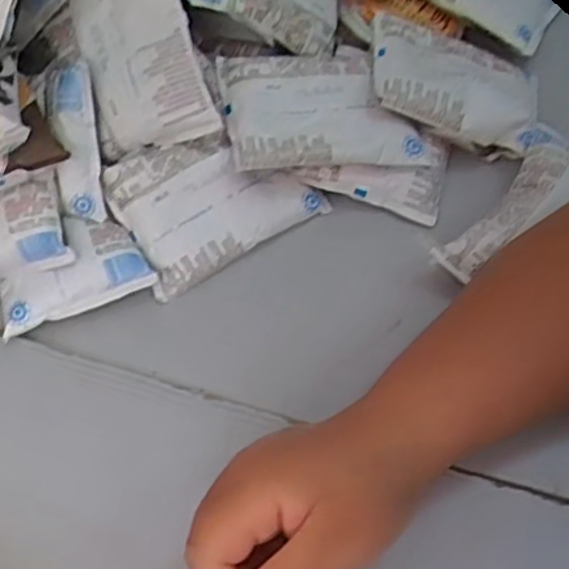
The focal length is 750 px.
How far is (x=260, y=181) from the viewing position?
47.6 centimetres

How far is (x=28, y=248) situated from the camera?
0.450 m

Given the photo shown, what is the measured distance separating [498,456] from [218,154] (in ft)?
0.797

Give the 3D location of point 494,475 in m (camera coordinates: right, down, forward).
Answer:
(0.109, 0.099, 0.390)

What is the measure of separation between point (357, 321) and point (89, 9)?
254mm

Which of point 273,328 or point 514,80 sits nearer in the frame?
point 273,328

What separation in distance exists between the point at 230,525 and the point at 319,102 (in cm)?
27.7

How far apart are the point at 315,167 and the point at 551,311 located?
179mm

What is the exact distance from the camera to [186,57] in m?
0.459

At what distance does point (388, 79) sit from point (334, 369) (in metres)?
0.186

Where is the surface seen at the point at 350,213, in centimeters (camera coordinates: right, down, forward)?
(4.3, -4.7, 49.3)

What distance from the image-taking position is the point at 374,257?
0.483 metres

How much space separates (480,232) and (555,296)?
0.267 feet

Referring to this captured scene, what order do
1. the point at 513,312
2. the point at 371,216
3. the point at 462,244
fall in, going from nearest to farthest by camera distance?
1. the point at 513,312
2. the point at 462,244
3. the point at 371,216

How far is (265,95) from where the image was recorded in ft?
1.568

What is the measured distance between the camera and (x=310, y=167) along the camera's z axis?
48.1cm

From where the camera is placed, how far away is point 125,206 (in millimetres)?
468

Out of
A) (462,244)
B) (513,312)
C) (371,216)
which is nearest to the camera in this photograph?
(513,312)

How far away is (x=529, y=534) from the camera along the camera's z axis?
37.7 cm

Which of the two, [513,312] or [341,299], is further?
[341,299]

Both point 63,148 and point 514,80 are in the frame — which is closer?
point 63,148

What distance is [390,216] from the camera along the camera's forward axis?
489 millimetres

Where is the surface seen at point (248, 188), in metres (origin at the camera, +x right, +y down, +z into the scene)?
(-0.023, -0.061, 0.474)
